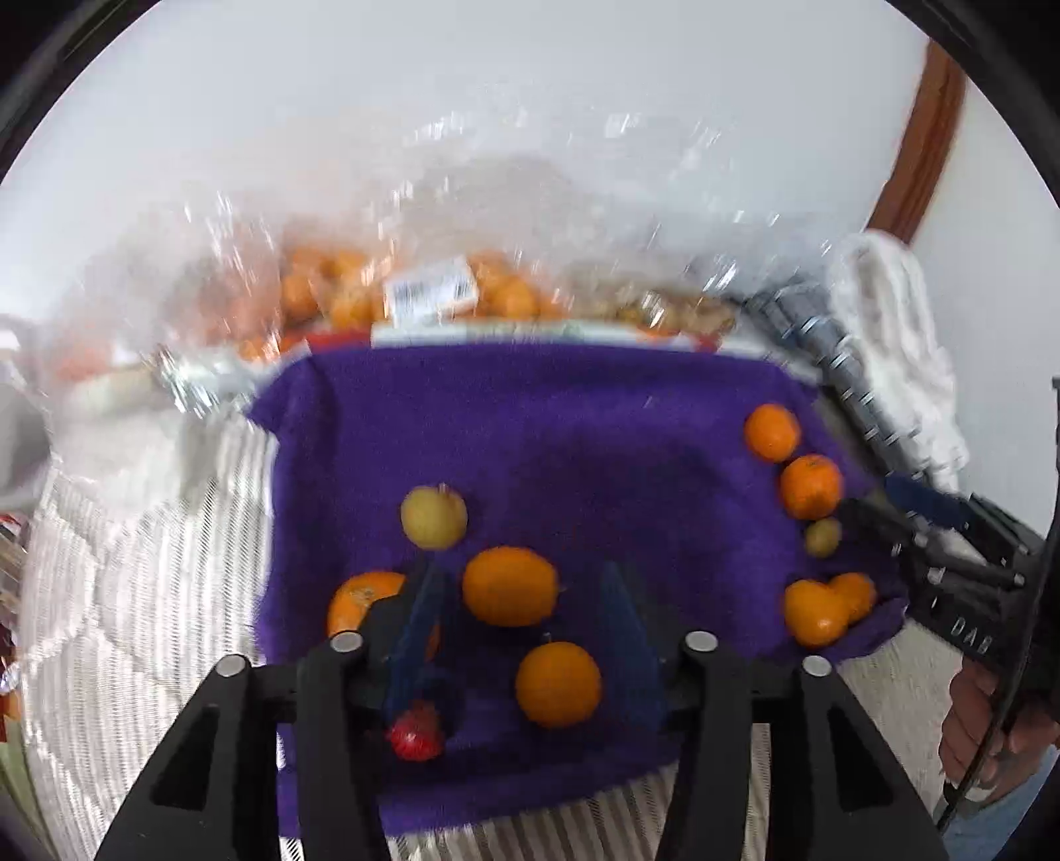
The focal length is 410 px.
Out of the orange seen at column 511, row 587 and the small red fruit seen at column 415, row 732, which is closer in? Answer in a sentence.
Weighing the orange seen at column 511, row 587 against the small red fruit seen at column 415, row 732 for camera distance, the nearer is the small red fruit.
Planning a pinch grasp on the orange seen at column 511, row 587: how wide is it? Measure in cm. Answer in a sentence.
Edge to edge, the orange seen at column 511, row 587 spans 3.6 cm.
would the yellow-green fruit seen at column 434, row 517 be more than 1 cm across
Yep.
Tell me which of the yellow-green fruit seen at column 434, row 517 and the purple towel seen at column 530, row 431 is more distant from the lens. Answer in a sentence.
Checking the yellow-green fruit seen at column 434, row 517 against the purple towel seen at column 530, row 431, the farther from the camera turns out to be the purple towel.
